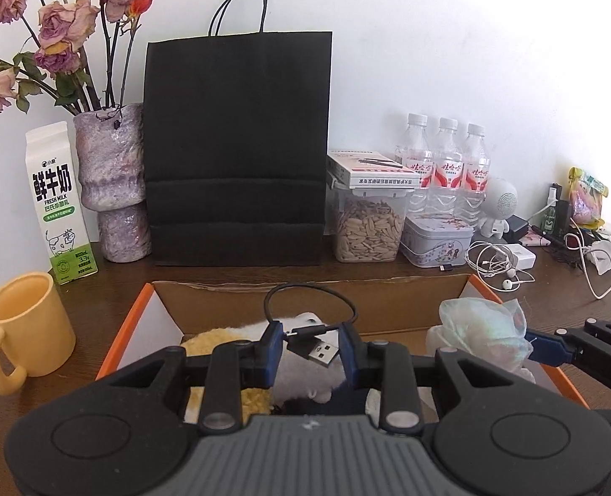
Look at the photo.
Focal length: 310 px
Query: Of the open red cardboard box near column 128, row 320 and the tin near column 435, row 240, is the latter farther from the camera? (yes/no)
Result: Yes
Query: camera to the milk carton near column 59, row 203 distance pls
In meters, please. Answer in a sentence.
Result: Along the camera's viewing axis, the milk carton near column 59, row 203 is 0.335 meters out.
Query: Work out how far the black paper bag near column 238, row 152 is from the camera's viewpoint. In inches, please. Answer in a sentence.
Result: The black paper bag near column 238, row 152 appears at a camera distance of 15.4 inches.
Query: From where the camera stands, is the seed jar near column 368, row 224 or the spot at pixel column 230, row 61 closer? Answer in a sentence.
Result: Of the spot at pixel column 230, row 61 and the seed jar near column 368, row 224, the one nearer the lens is the spot at pixel column 230, row 61.
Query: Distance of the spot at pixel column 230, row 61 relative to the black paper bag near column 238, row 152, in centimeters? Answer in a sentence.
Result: distance from the black paper bag near column 238, row 152 to the spot at pixel column 230, row 61 is roughly 12.4 centimeters
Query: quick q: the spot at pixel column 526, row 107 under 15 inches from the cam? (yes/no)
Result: No
